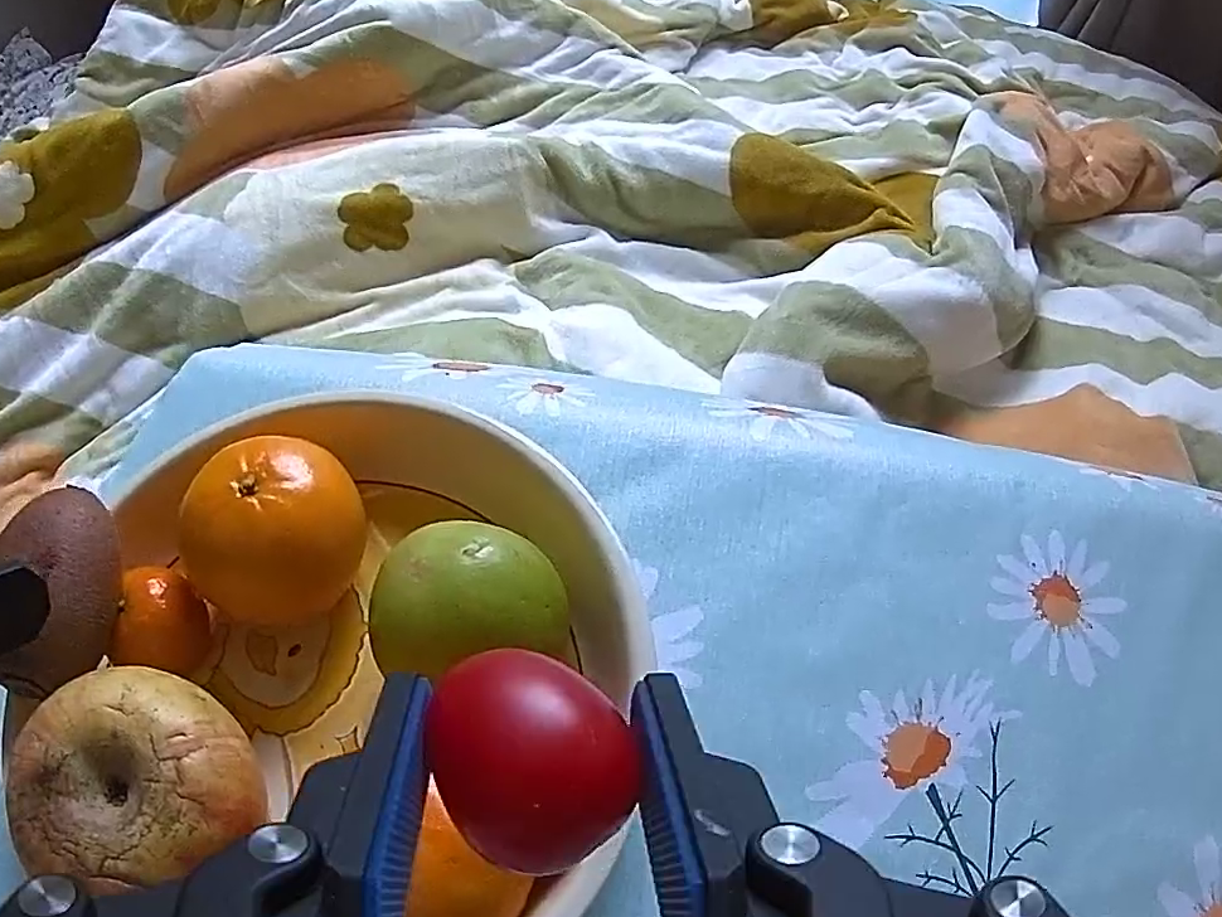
<question>Answer with the object that is smaller in real life, the small orange @ (274, 522) or the red tomato @ (533, 760). Answer in JSON.</question>
<answer>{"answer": "red tomato"}</answer>
<question>With respect to the red tomato @ (533, 760), where is the green apple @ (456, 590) in depth from the camera: closer or farther? Answer in JSON.</question>
<answer>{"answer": "farther"}</answer>
<question>Is the small orange @ (274, 522) on the right-hand or left-hand side of the red tomato @ (533, 760) in this picture? Answer in JSON.</question>
<answer>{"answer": "left"}</answer>
<question>If the robot picked up the red tomato @ (533, 760) and carried it over to the green apple, would it move up or down in the image? Answer in JSON.</question>
<answer>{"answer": "up"}</answer>
<question>Relative to where the small orange @ (274, 522) is, is the red tomato @ (533, 760) farther from the lens or closer to it? Answer in JSON.</question>
<answer>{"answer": "closer"}</answer>
<question>In the frame, which way do you look from the red tomato @ (533, 760) to find the small orange @ (274, 522): down or up? Answer in JSON.</question>
<answer>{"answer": "up"}</answer>
